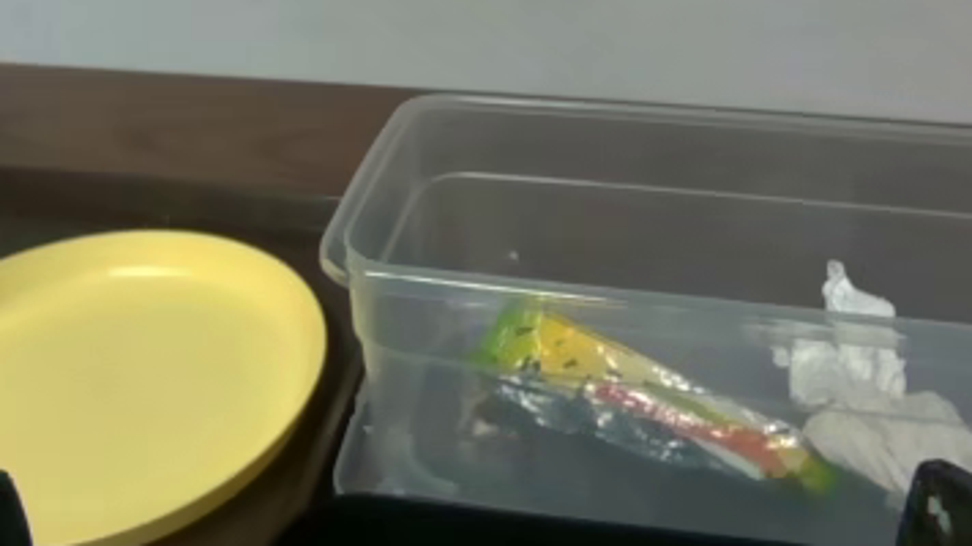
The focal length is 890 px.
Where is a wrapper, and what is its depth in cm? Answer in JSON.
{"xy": [577, 378], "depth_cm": 27.7}
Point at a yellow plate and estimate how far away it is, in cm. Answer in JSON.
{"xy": [105, 367], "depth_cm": 36.5}
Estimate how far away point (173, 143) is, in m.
0.558
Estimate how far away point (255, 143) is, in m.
0.556
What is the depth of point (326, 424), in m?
0.330
